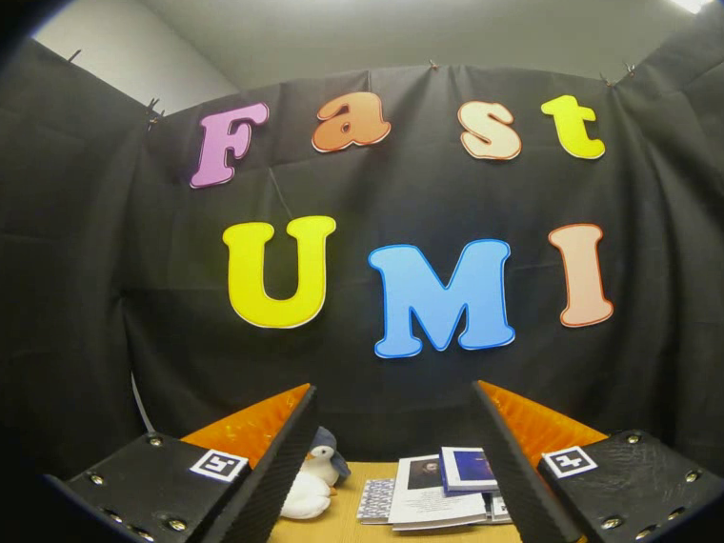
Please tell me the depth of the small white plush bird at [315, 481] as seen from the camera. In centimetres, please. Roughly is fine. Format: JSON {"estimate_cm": 49}
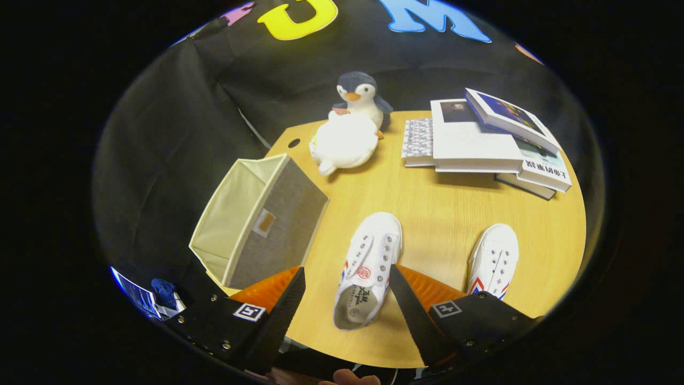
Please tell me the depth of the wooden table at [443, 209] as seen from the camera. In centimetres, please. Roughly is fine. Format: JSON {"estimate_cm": 30}
